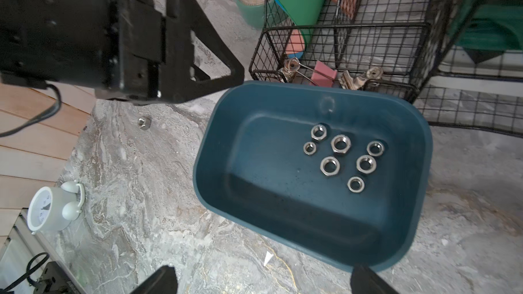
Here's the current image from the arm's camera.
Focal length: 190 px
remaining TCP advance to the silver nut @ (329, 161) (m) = 0.170
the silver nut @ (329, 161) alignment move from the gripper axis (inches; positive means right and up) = (+3.2, -0.9)
